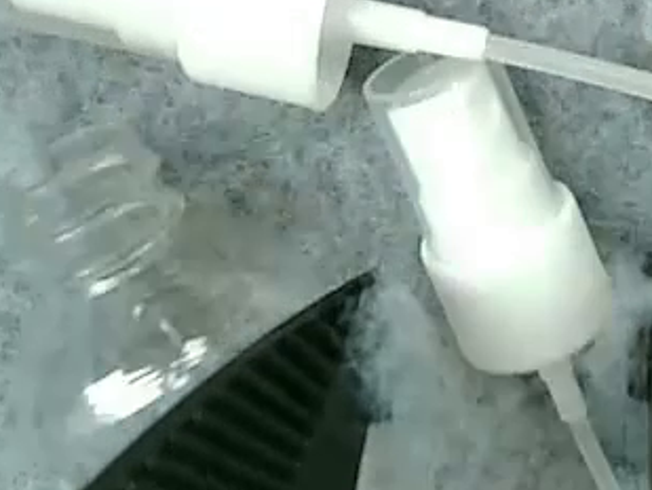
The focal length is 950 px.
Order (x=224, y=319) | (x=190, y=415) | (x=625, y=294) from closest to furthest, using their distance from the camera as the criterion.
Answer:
(x=190, y=415)
(x=625, y=294)
(x=224, y=319)

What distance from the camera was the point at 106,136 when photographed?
0.463 ft

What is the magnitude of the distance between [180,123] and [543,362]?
0.200 ft

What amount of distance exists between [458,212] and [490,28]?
0.03 metres

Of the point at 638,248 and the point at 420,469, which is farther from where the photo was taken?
the point at 420,469

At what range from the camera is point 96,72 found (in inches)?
5.37

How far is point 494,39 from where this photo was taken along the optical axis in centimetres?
11.7

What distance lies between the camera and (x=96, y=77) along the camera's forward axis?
0.14 meters

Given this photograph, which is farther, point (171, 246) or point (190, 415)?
point (171, 246)

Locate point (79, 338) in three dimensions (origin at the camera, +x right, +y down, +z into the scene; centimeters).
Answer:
(-3.9, 1.5, 15.9)

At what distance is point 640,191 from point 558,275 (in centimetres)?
2.2

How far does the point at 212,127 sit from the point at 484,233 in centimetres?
4.3

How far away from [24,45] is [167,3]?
34 millimetres

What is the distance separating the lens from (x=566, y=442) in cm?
15.7

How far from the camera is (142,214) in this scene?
146 mm

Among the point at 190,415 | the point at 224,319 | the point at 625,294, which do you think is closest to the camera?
the point at 190,415

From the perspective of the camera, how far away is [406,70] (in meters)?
0.12

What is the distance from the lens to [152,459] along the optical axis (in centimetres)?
10.1

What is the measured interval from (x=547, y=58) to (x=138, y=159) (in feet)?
0.20

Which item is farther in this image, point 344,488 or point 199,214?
point 199,214

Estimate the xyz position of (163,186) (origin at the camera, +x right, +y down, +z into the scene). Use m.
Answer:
(-0.024, -0.009, 0.144)

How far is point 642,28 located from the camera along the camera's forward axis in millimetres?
122

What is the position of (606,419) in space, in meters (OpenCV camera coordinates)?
(0.045, 0.028, 0.154)
